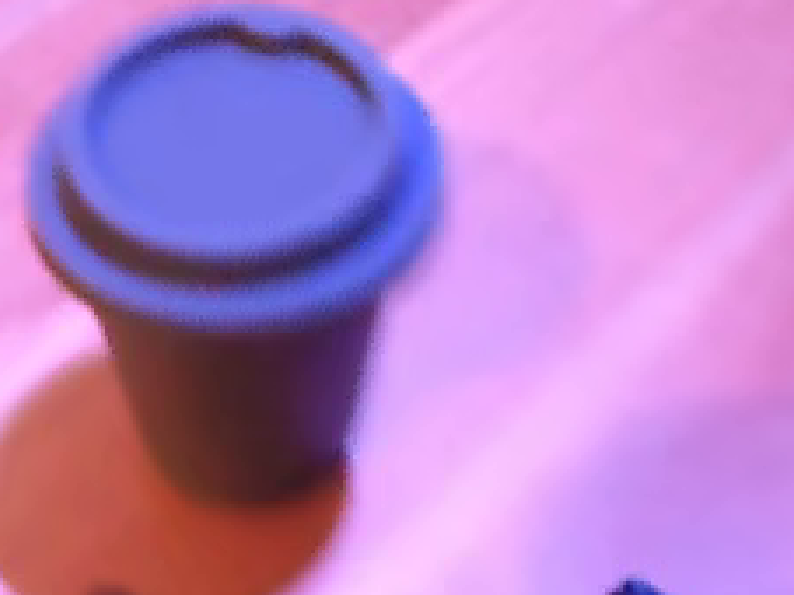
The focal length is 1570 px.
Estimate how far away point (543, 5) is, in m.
0.210
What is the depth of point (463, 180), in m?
0.188
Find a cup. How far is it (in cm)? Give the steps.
Pixel: (232, 190)
Endpoints: (104, 323), (435, 141)
Apparent span = √((435 - 104)² + (323 - 141)²) = 378 px
True span ≈ 3.2 cm
Distance = focal length × true span / apparent span = 1570 × 3.2 / 378 = 13.3 cm
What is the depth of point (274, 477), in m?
0.153
